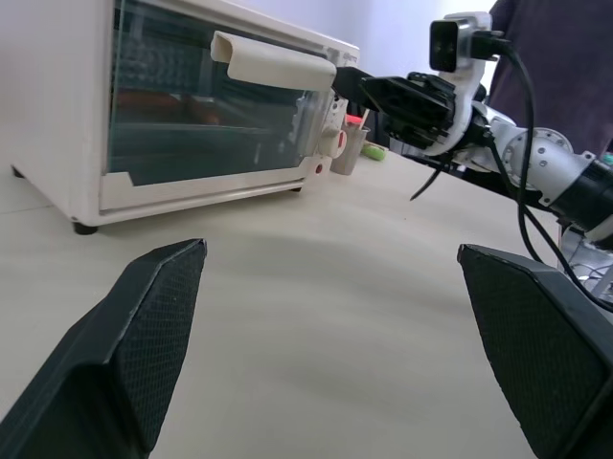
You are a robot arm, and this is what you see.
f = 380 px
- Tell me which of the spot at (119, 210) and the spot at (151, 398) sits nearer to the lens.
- The spot at (151, 398).
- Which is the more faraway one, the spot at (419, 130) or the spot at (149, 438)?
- The spot at (419, 130).
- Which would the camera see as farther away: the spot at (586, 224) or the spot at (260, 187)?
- The spot at (260, 187).
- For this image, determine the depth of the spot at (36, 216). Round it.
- 31 centimetres.
